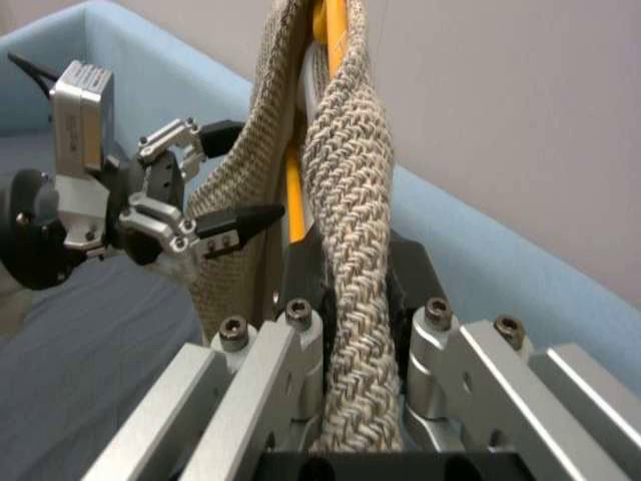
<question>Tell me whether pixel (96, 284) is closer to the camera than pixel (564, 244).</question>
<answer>No</answer>
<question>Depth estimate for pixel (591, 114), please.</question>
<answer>52.6 cm</answer>
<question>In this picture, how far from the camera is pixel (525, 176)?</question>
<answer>60.6 cm</answer>
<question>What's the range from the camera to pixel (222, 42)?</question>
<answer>101.7 cm</answer>
